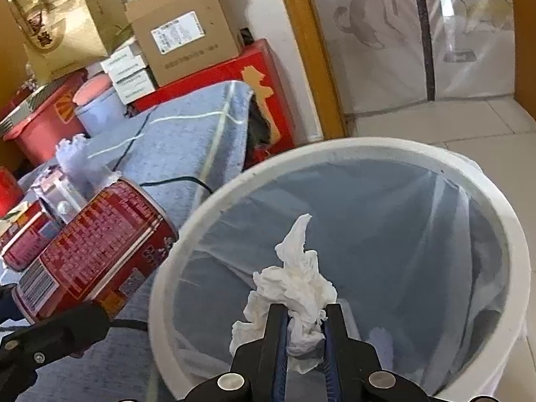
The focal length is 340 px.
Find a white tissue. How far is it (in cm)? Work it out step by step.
Location: (296, 284)
Edges: (252, 277), (325, 305)
Span in pixels = √((325 - 252)² + (305 - 277)²) = 78 px
Real span ≈ 2.8 cm
Distance = focal length × real span / span in pixels = 340 × 2.8 / 78 = 12.2 cm
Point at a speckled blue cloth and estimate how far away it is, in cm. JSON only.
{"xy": [194, 134], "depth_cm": 39.8}
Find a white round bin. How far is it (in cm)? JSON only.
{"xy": [409, 222], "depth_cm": 27.6}
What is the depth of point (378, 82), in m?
1.260
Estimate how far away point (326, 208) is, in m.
0.310
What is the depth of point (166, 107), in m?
0.504
